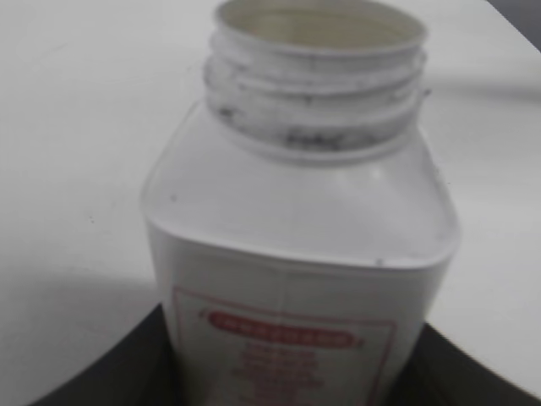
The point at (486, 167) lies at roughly 23.0 centimetres from the camera.
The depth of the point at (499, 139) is 25.4 centimetres.
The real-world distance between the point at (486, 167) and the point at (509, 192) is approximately 2.2 centimetres.
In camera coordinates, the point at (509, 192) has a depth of 21.4 centimetres.
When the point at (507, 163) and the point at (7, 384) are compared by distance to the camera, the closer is the point at (7, 384).
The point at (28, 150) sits 21.6 centimetres from the camera.
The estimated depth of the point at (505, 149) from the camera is 24.6 centimetres.
